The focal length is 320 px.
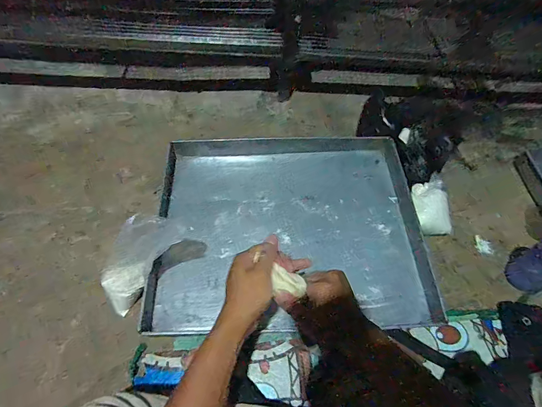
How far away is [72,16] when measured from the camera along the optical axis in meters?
0.849

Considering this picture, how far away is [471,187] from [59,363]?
91.2 cm

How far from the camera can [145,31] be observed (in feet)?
2.961

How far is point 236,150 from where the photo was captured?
0.778 meters

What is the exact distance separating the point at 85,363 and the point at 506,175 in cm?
98.0

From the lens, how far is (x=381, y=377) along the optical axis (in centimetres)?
52.7

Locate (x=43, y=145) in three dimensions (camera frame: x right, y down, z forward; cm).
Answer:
(-56.4, -14.5, 78.7)

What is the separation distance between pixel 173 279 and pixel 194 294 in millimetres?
51

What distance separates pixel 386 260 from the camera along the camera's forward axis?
65.0cm

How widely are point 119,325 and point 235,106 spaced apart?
60.2cm

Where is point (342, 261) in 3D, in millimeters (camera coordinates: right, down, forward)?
(143, 116, 649)

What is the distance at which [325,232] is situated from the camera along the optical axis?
68.5 centimetres

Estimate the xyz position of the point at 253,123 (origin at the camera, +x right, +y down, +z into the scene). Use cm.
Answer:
(-4.5, -21.0, 84.4)

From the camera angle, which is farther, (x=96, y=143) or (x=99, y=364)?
(x=96, y=143)

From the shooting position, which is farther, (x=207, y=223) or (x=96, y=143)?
(x=96, y=143)

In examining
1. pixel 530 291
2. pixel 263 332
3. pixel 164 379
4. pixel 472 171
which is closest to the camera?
pixel 164 379

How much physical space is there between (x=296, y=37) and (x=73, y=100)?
2.077ft

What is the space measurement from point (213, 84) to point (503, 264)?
2.908 ft

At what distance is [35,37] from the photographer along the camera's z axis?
840 millimetres

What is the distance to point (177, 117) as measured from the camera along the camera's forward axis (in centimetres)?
86.8

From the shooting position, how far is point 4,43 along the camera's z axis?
0.821m

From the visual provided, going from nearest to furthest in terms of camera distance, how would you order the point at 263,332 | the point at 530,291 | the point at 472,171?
the point at 263,332
the point at 530,291
the point at 472,171

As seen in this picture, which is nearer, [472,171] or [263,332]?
[263,332]
